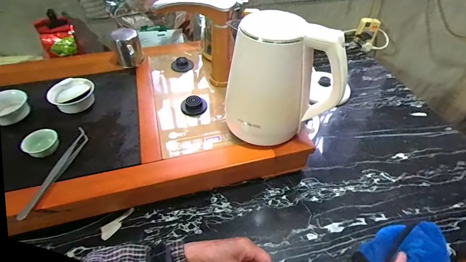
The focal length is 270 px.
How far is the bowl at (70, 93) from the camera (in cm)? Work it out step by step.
Edge pixels: (46, 96), (94, 96)
True size ~ 10.9 cm
Apparent size = 94 - 46 = 48 px
Depth = focal length * true size / apparent size = 270 * 10.9 / 48 = 61.3 cm
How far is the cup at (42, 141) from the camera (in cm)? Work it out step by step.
Edge pixels: (20, 143), (59, 143)
True size ~ 7.6 cm
Apparent size = 59 - 20 = 39 px
Depth = focal length * true size / apparent size = 270 * 7.6 / 39 = 52.6 cm
